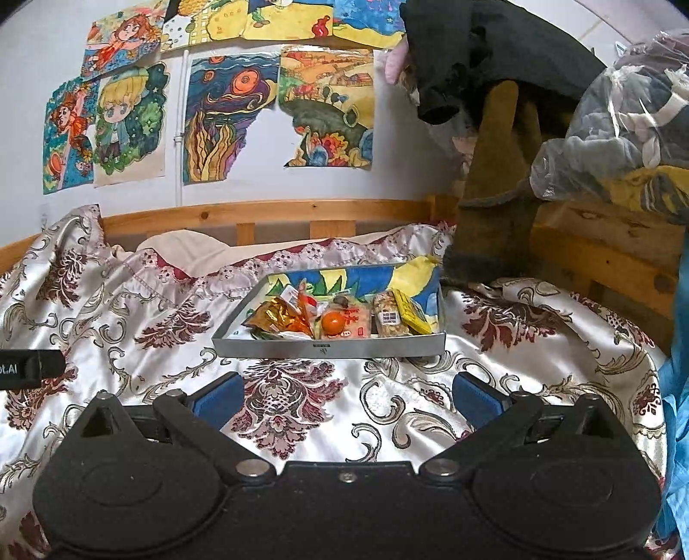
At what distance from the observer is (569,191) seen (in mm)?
313

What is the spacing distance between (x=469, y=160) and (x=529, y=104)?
8.01 inches

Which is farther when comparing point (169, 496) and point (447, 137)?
point (447, 137)

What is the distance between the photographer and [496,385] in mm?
369

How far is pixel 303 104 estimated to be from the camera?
75.1 centimetres

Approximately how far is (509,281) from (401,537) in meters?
0.469

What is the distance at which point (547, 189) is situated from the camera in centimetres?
33.0

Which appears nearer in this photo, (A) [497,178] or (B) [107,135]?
(A) [497,178]

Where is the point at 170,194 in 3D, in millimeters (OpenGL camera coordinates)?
(-496, 287, -766)

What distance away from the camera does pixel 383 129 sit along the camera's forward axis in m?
0.804

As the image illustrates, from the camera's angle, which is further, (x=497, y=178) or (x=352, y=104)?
(x=352, y=104)

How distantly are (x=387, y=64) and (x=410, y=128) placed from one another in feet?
0.880

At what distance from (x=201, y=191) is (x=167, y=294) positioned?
0.325 m

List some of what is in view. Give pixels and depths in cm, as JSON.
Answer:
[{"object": "round orange fruit", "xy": [334, 323], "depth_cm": 46.0}, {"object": "shiny white bedspread", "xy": [129, 310], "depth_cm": 52.9}]

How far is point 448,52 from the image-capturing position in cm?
41.2

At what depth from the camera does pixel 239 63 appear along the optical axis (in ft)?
2.212

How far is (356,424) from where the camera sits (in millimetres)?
338

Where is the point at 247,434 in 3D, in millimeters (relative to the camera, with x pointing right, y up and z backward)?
(-109, -147, -313)
